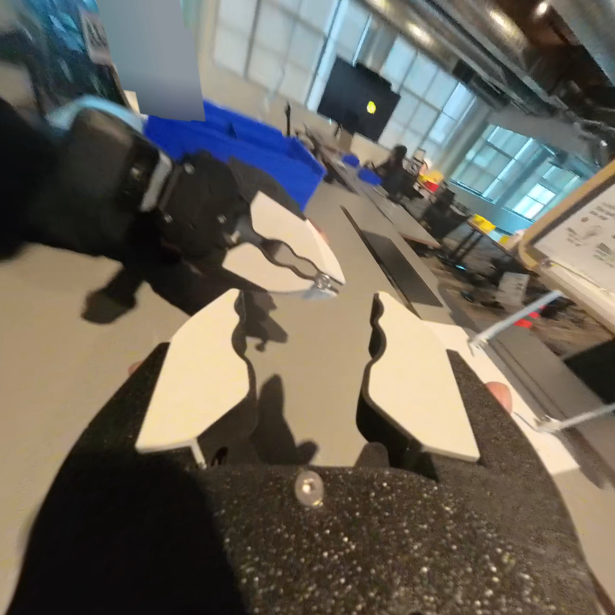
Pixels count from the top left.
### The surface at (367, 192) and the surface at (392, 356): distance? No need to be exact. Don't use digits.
three hundred thirty centimetres

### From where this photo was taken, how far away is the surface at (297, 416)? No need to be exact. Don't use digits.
twenty-three centimetres

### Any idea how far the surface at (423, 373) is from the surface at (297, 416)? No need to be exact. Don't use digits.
seventeen centimetres

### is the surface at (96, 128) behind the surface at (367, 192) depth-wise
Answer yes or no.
no

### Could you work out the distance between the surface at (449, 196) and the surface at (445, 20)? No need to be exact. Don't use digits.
two hundred ninety-eight centimetres

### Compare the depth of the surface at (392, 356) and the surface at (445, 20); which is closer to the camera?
the surface at (392, 356)

